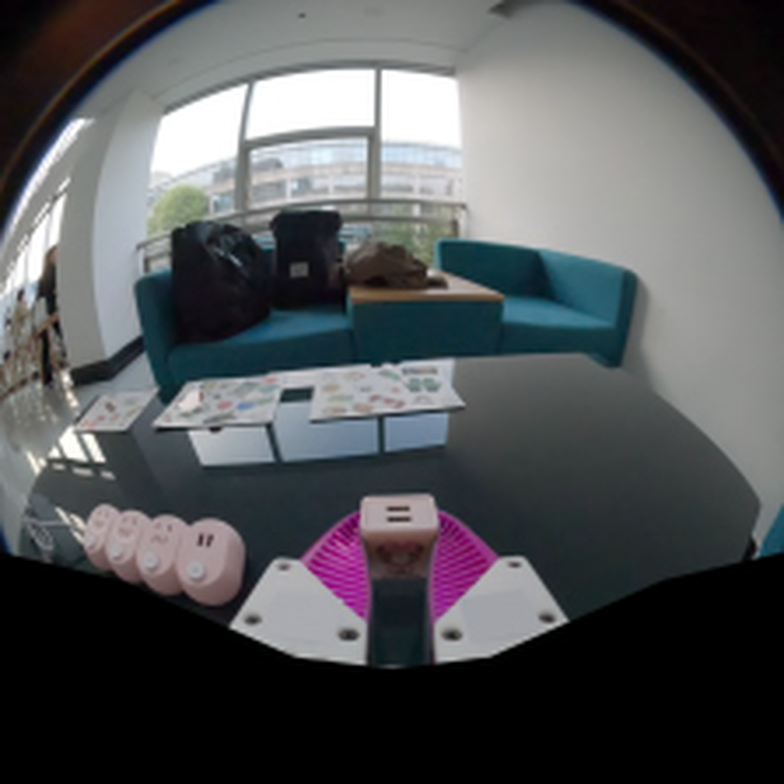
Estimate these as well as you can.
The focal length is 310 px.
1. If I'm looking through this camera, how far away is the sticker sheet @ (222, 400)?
Roughly 0.430 meters
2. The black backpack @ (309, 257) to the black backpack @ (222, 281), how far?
Roughly 0.435 meters
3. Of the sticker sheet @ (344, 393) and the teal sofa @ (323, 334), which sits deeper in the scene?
The teal sofa
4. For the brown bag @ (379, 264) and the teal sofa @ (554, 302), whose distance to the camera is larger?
The teal sofa
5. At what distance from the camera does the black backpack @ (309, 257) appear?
Roughly 1.106 meters
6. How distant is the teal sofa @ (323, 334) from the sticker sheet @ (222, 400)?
Roughly 0.437 meters
